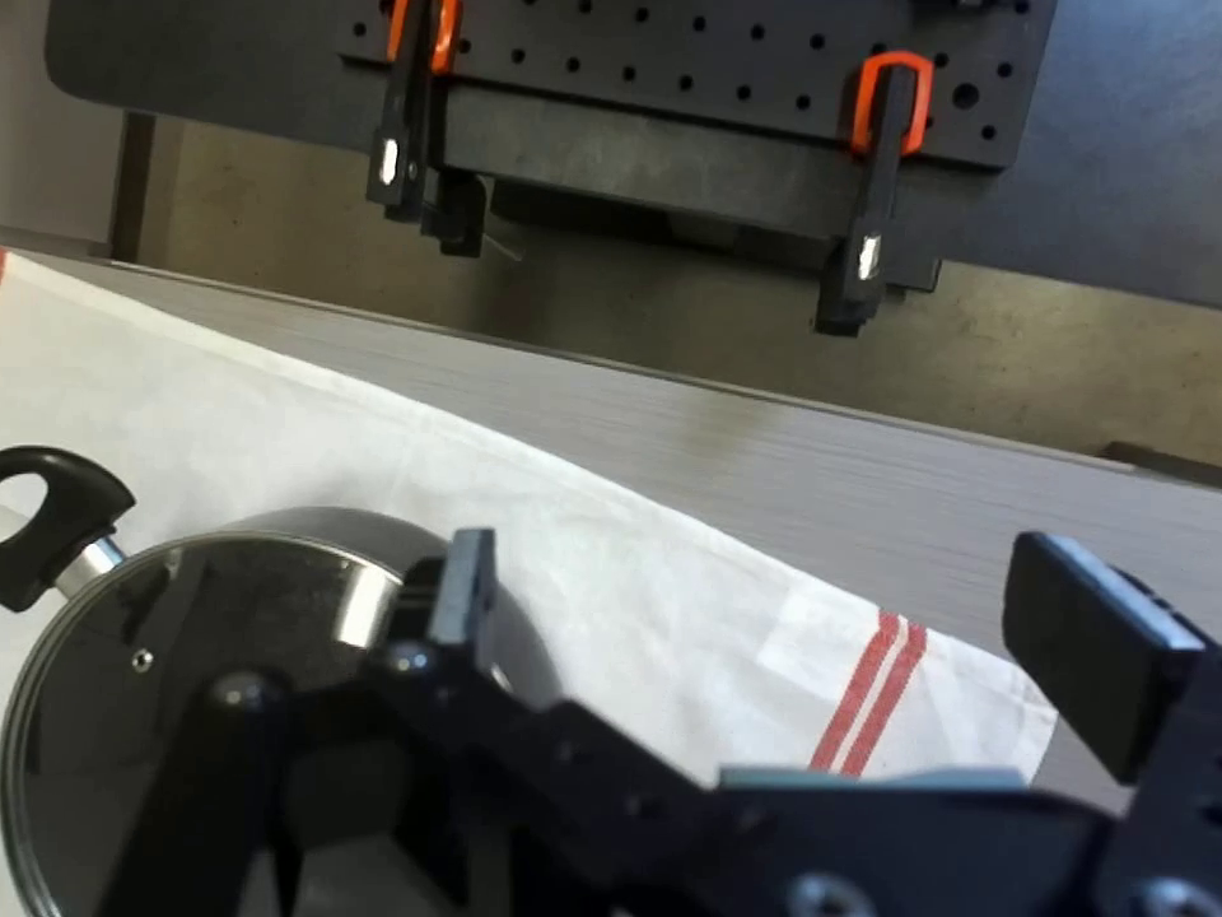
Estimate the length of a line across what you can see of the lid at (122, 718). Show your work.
True size ≈ 17.4 cm
Opposite edges: (3, 829), (314, 542)
Apparent size = √((314 - 3)² + (829 - 542)²) = 423 px
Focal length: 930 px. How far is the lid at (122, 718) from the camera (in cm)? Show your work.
Depth = focal length · true size / apparent size = 930 · 17.4 / 423 = 38.3 cm
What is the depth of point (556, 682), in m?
0.47
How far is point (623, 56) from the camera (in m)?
0.40
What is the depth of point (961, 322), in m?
1.17
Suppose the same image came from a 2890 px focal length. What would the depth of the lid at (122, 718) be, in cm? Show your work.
Depth = focal length · true size / apparent size = 2890 · 17.4 / 423 = 118.9 cm
